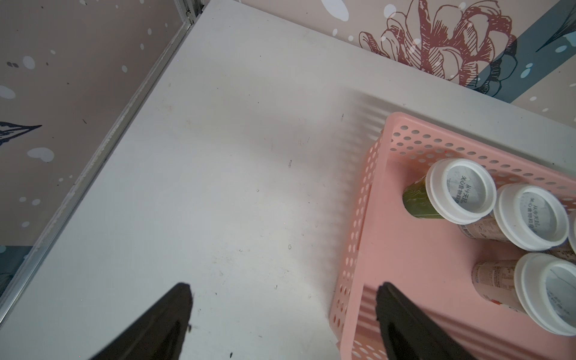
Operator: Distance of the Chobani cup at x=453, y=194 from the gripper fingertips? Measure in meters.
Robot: roughly 0.235 metres
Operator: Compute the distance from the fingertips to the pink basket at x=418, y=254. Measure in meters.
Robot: roughly 0.266 metres
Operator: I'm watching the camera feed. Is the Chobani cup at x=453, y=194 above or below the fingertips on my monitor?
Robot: above
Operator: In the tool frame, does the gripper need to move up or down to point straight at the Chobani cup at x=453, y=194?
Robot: down
